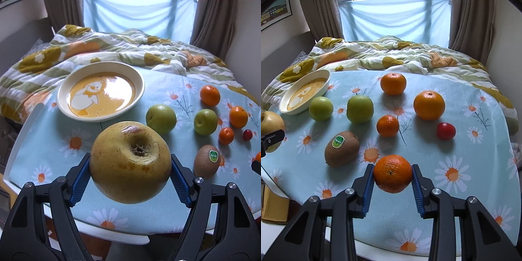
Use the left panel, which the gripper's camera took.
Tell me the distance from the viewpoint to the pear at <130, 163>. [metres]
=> Roughly 0.073 metres from the viewpoint.
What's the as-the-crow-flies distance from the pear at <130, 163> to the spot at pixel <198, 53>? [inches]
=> Estimated: 47.8 inches.
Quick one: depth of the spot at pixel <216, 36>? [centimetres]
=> Maybe 80.6 centimetres.
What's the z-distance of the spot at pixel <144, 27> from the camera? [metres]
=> 1.062 metres from the camera.
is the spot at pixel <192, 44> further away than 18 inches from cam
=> yes
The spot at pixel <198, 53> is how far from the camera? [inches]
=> The depth is 33.0 inches.
